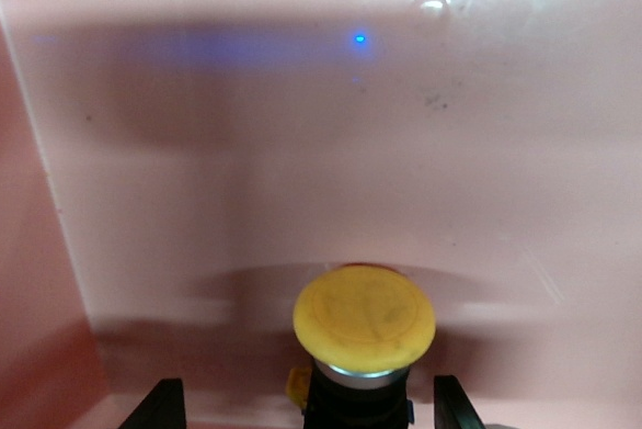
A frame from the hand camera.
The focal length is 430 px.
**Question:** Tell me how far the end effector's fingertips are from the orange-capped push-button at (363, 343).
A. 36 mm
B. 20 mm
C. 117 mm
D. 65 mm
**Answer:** D. 65 mm

